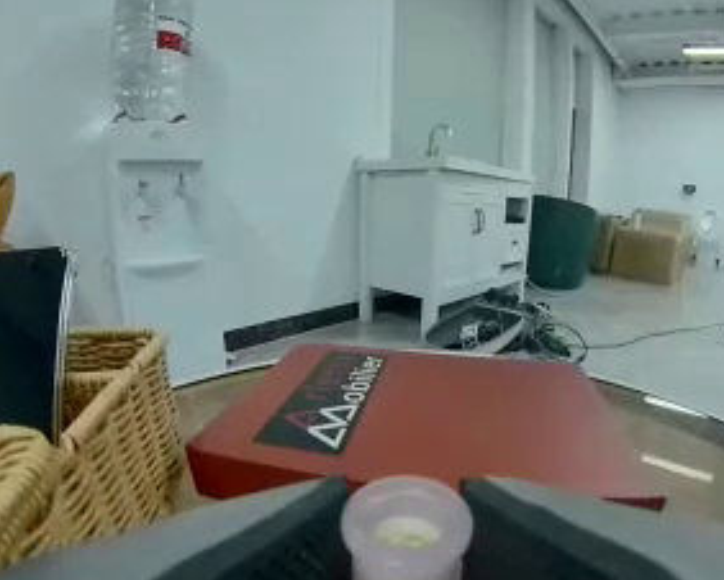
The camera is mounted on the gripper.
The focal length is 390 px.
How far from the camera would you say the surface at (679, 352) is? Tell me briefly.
It's about 1.35 metres away.

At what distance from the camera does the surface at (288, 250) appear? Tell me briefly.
Close to 1.53 metres.

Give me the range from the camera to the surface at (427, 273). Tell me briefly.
Its depth is about 1.51 metres.

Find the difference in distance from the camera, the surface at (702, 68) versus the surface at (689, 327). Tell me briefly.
Around 1.35 metres, I think.

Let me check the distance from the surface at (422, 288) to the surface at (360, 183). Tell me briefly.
0.57 metres

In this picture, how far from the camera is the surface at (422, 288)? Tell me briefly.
Somewhere near 1.54 metres.

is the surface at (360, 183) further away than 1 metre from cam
Yep.

